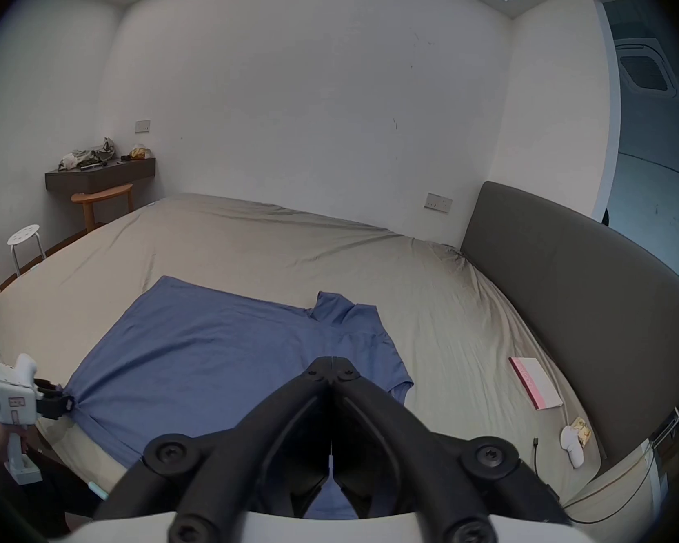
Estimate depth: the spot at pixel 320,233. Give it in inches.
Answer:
44.3 in
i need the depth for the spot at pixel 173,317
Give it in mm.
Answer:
467 mm
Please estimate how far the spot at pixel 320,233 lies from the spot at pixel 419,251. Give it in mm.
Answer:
545 mm
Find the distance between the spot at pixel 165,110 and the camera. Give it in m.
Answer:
1.034 m
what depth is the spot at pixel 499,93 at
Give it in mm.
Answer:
939 mm
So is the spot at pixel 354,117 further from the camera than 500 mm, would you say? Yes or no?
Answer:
Yes
